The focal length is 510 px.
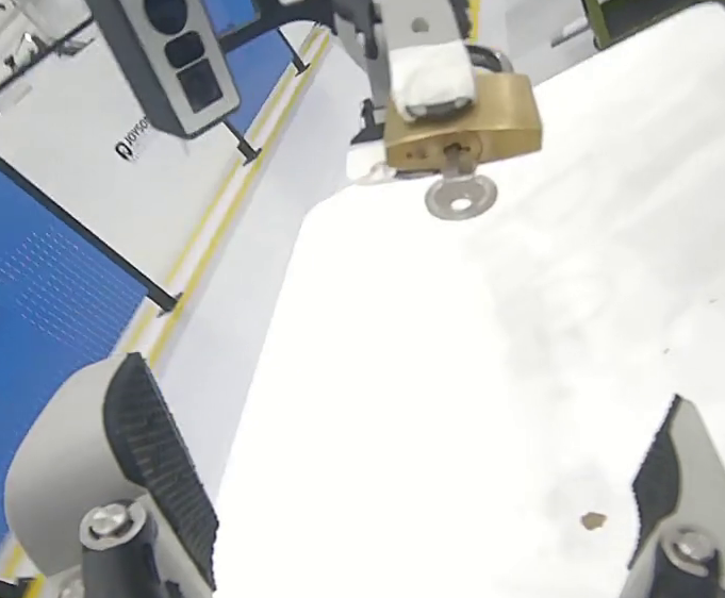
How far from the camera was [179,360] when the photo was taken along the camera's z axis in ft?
7.46

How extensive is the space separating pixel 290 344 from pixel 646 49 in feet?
1.71

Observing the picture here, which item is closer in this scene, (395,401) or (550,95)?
(395,401)

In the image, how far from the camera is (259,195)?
313.8 centimetres

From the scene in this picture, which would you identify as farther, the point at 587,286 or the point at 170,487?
the point at 587,286

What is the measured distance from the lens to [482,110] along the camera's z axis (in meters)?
0.15

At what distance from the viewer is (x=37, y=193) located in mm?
2371

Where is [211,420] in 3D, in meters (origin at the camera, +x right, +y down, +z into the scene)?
(-0.537, 0.432, 1.827)

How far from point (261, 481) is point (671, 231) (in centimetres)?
41.1

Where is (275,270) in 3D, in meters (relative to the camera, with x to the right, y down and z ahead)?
(-0.386, -0.120, 2.370)

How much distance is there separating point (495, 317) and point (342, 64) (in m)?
4.04

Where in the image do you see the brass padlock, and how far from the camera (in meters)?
[466,122], 0.146 meters

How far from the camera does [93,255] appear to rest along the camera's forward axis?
8.165ft

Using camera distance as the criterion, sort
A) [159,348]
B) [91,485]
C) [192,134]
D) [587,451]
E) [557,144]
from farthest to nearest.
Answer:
[159,348] → [557,144] → [587,451] → [192,134] → [91,485]

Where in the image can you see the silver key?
(458, 192)

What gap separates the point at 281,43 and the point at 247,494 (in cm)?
438.8

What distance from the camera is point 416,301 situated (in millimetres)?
511

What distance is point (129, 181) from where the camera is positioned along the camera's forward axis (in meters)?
2.81

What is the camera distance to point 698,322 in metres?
0.32
